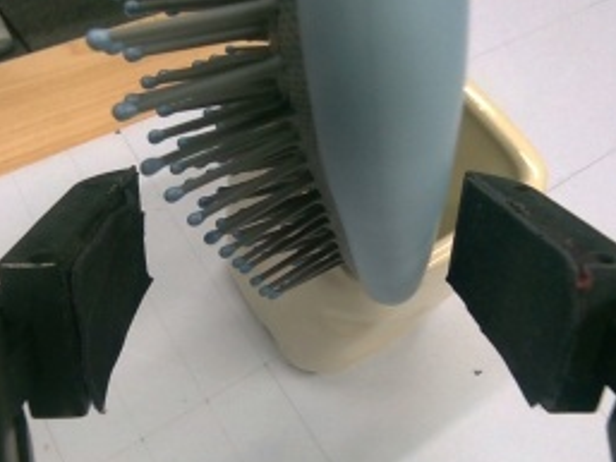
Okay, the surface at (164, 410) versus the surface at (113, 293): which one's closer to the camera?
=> the surface at (113, 293)
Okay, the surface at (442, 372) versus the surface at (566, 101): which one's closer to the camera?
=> the surface at (442, 372)
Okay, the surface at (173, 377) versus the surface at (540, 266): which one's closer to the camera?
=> the surface at (540, 266)
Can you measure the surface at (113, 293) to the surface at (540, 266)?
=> about 7.2 cm
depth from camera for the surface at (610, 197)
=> about 31.1 cm
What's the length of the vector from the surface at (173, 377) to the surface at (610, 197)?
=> about 26.2 cm
